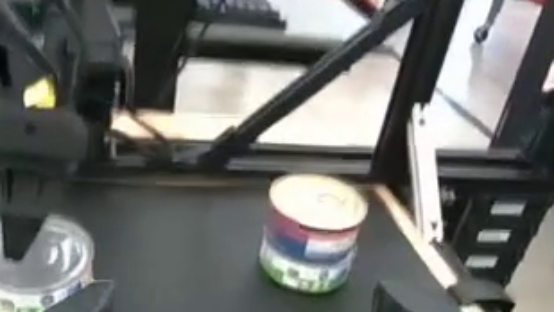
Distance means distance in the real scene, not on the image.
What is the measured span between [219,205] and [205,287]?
0.461 feet

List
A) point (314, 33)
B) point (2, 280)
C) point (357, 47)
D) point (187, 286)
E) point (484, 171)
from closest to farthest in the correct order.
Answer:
point (2, 280) → point (187, 286) → point (357, 47) → point (484, 171) → point (314, 33)

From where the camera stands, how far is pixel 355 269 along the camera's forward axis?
0.569 meters

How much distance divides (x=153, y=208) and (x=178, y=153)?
96 mm

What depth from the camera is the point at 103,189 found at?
2.000ft

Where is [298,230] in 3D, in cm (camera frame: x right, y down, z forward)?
(1.7, 6.3, 49.5)

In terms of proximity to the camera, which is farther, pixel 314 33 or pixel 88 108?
pixel 314 33

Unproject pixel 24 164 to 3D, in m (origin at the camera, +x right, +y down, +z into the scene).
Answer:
(-0.141, 0.004, 0.310)

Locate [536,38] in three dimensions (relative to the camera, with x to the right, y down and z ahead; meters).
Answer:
(1.140, -0.512, 2.847)

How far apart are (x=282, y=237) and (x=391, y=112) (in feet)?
0.853

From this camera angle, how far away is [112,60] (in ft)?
1.826

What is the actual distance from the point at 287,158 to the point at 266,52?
33.1 centimetres

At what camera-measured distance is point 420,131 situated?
2.249ft

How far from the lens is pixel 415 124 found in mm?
687

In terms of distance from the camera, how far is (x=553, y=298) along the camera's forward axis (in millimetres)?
2026

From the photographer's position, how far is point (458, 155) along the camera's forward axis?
80.2 centimetres

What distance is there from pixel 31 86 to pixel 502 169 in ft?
2.048

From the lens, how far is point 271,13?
3.289 ft

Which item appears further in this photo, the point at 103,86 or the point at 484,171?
the point at 484,171

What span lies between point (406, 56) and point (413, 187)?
0.144 meters

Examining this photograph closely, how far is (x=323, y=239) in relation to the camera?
0.495 m

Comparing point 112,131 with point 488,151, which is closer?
point 112,131

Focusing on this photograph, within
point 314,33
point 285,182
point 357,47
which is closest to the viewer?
point 285,182
